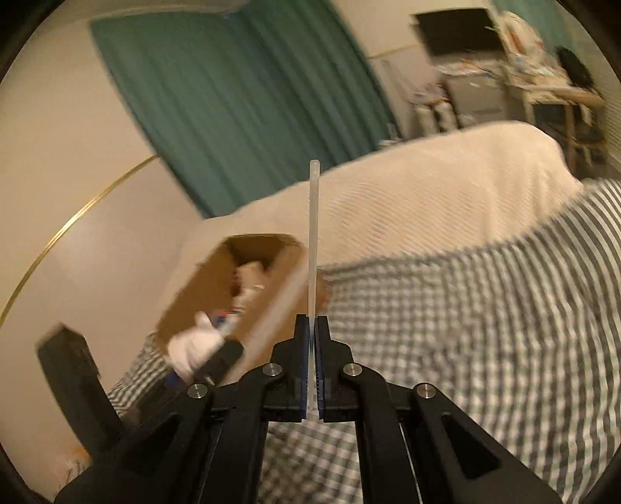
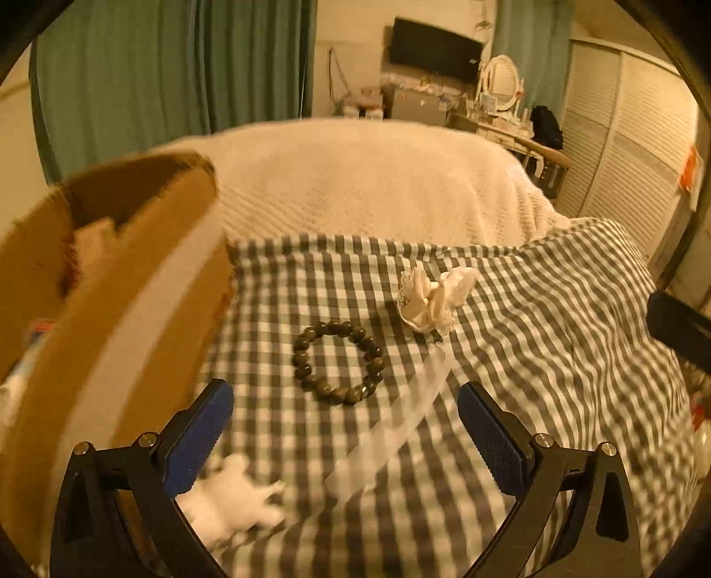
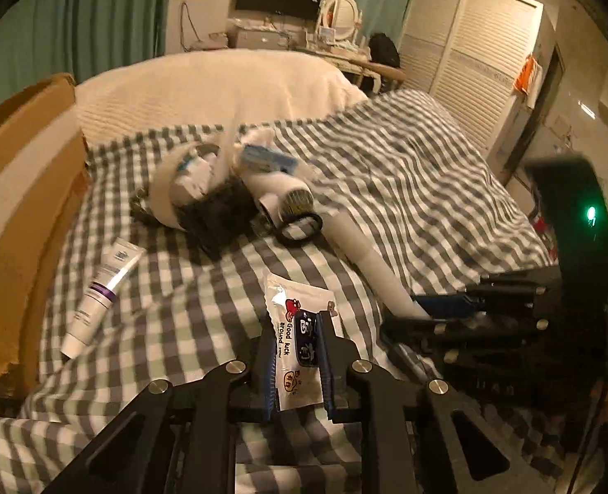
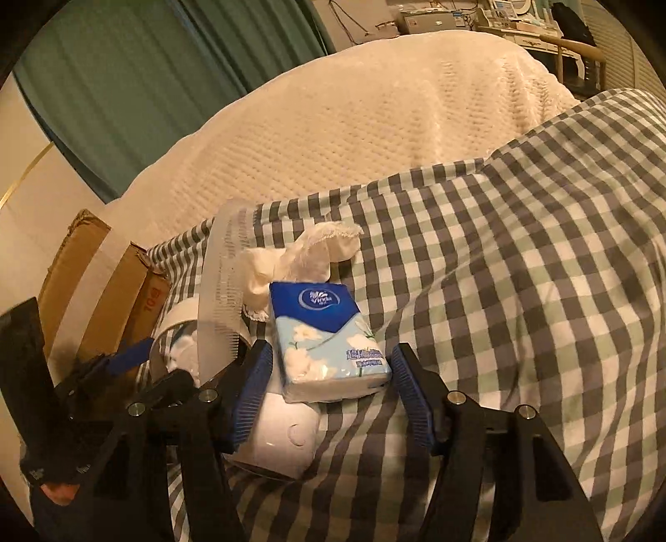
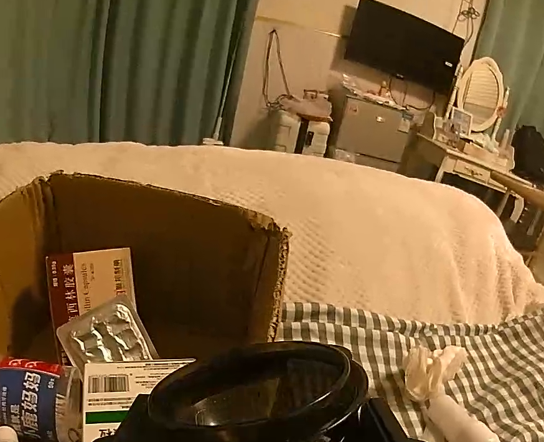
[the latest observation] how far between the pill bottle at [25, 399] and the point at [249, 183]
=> 41.3 cm
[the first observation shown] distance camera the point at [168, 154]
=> 97.5 cm
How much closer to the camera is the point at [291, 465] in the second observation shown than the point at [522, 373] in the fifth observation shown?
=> 19.8 cm
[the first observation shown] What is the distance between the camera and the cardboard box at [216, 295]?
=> 48.1 cm
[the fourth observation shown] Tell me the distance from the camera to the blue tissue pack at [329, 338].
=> 11.9 cm
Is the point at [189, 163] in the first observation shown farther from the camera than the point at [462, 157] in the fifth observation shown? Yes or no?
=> no
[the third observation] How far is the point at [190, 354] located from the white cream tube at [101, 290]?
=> 10.3 cm
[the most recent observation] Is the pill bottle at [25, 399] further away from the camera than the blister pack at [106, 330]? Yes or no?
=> no
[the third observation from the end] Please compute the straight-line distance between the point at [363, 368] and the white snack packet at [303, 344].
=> 4.0 cm
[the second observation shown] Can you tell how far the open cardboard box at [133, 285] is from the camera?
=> 10.1 cm
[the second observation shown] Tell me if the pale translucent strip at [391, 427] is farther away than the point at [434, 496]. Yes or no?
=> yes
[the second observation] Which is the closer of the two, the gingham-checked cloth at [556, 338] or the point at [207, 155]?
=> the gingham-checked cloth at [556, 338]
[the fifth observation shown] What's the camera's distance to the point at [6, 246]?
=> 25.2 cm
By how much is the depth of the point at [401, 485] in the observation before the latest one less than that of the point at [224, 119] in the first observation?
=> 123.6 cm
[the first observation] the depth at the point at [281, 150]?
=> 180.5 cm
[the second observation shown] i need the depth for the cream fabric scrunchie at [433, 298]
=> 22.5 cm
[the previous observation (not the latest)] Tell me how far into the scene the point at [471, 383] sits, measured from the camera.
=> 9.2 cm
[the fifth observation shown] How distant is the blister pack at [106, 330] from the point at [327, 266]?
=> 27.2 cm
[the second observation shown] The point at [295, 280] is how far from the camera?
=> 25.6 cm
